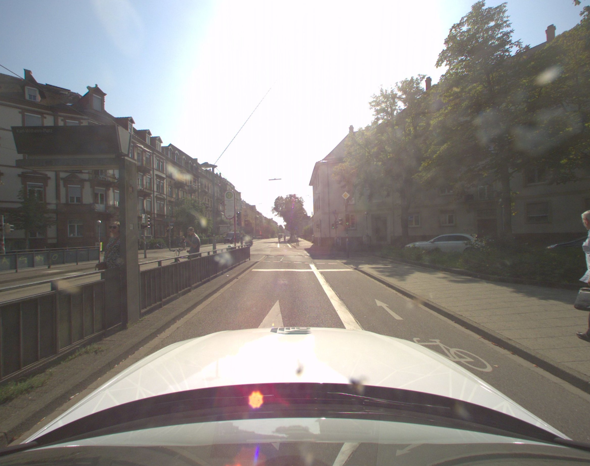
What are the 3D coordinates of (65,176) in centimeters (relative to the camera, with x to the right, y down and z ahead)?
(-2556, -625, 2637)

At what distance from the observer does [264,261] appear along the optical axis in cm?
1527

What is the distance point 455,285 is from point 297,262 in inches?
347

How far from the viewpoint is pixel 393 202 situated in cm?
2722

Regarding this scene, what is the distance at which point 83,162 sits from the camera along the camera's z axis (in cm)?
385

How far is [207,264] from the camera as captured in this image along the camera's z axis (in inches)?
296

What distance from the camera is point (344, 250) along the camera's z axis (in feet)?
80.9

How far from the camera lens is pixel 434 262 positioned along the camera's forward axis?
10.3 metres

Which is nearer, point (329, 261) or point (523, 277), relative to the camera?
point (523, 277)

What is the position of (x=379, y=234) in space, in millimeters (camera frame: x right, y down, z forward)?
(9828, 227, 28702)

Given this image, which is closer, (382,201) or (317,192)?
(382,201)

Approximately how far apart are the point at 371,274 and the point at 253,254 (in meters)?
13.2

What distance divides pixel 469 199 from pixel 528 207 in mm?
3996

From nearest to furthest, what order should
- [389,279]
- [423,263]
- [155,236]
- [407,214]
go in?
[389,279]
[423,263]
[407,214]
[155,236]

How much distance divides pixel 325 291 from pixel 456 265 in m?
5.25

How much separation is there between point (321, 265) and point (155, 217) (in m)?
35.5

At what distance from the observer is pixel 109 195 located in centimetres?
2912

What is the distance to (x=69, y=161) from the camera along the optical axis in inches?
150

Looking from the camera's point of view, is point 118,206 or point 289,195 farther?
point 289,195

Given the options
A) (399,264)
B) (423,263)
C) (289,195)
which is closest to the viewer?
(423,263)

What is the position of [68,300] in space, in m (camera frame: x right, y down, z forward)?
(-5.84, 1.71, 6.11)

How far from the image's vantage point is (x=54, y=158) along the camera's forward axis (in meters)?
3.92

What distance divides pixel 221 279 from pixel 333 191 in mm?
23999
